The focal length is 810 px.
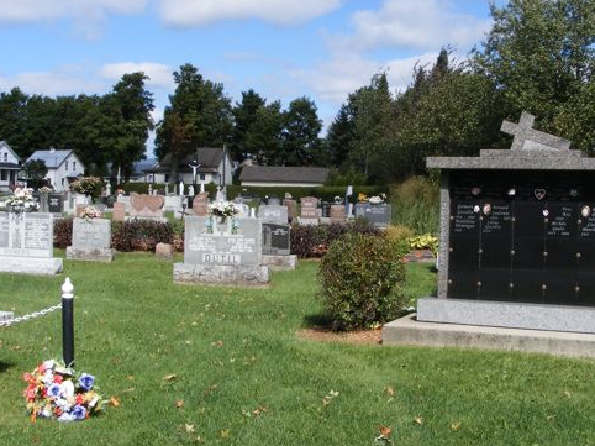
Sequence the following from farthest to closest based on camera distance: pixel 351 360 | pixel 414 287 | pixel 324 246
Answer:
pixel 324 246 → pixel 414 287 → pixel 351 360

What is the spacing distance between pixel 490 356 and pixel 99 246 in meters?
14.1

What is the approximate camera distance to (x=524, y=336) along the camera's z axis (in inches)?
342

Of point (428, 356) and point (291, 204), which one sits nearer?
point (428, 356)

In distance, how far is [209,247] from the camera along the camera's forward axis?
641 inches

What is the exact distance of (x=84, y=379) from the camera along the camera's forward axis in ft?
21.8

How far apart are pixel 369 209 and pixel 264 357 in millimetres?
20616

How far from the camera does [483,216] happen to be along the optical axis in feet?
31.7

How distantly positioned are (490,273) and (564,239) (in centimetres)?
94

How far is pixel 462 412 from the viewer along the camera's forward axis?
6565mm

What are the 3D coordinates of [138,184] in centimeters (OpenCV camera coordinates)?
(-1543, -372, 7871)

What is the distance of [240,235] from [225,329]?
18.8ft

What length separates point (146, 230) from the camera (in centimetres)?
2260

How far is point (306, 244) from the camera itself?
21.7 meters

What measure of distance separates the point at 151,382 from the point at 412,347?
297 centimetres

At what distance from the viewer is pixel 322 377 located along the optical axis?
7756mm

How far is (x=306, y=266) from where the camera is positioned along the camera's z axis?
2028cm

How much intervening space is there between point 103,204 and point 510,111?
2498 centimetres

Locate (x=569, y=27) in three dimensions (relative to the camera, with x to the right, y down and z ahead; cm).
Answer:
(1294, -927, 3836)

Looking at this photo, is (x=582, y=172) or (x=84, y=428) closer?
(x=84, y=428)

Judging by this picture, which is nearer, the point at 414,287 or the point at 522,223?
the point at 522,223

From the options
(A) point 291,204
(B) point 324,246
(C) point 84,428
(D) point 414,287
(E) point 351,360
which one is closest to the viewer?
(C) point 84,428

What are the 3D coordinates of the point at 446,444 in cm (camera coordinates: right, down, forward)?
(106, 158, 580)
